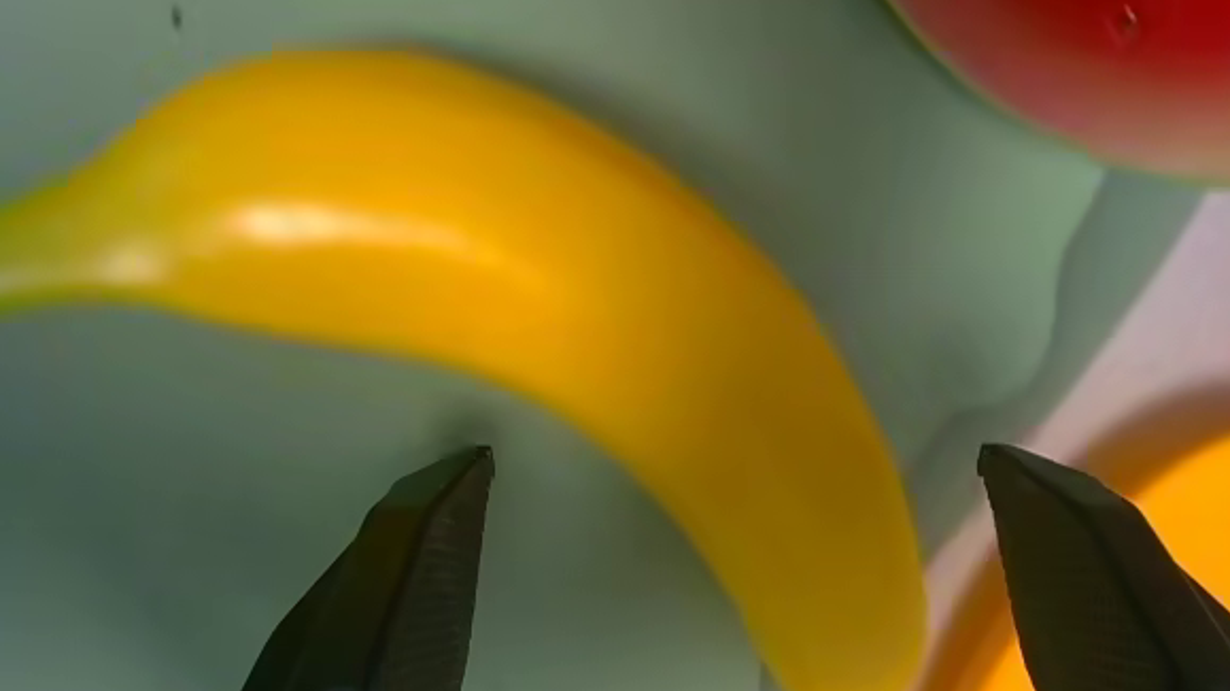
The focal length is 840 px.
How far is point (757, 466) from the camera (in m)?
0.131
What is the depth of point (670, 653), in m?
0.156
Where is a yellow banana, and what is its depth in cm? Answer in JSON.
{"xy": [398, 203], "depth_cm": 10.6}
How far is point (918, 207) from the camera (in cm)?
15.5
